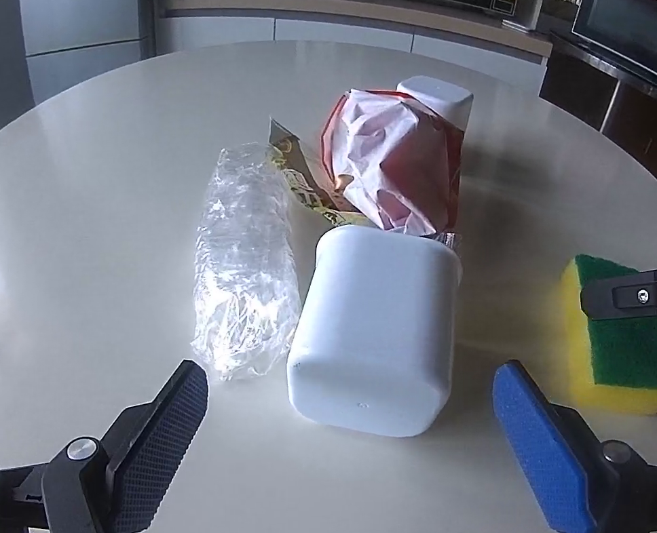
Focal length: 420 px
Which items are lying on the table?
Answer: White plastic containers, crumpled wrappers, clear plastic, a sponge
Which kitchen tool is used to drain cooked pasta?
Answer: A colander
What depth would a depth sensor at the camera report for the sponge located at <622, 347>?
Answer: 16.4 centimetres
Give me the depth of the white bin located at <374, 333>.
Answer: 12.7 centimetres
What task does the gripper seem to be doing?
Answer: It seems to be reaching for items to clear up the table.
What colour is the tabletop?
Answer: The tabletop is a pale off-white.
